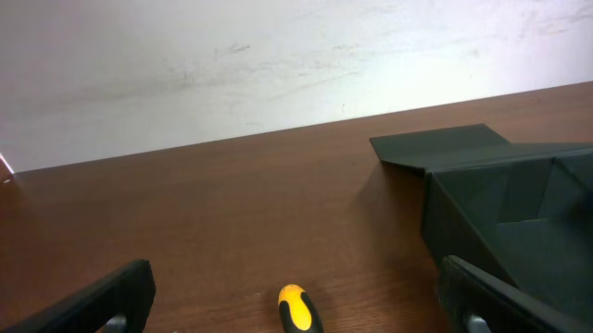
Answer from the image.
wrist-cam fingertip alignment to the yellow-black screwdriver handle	Right 2 mm, down 136 mm
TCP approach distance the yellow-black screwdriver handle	87 mm
